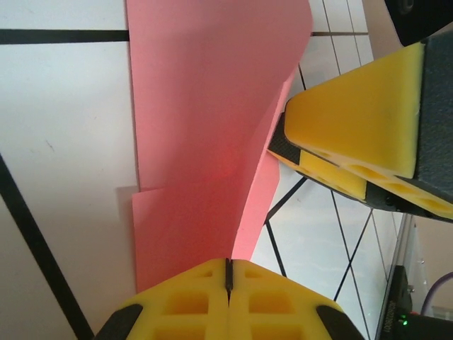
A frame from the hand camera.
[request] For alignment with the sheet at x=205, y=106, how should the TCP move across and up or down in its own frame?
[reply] 1.0 centimeters left; 4.3 centimeters up
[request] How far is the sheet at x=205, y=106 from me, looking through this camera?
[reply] About 12.2 centimeters
